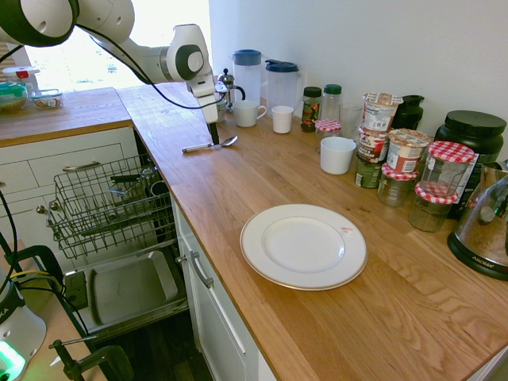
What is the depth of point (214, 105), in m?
0.87
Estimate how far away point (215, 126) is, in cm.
94.4
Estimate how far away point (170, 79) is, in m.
0.80
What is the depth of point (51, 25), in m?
0.42
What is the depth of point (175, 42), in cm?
77.3
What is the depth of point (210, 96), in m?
0.86
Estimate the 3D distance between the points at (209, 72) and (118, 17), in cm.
34.0
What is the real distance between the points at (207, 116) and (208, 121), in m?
0.01
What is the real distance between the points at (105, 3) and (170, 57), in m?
0.23
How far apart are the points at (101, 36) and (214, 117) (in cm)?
35.6
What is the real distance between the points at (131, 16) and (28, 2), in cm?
22.5
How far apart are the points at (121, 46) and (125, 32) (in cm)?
13.5
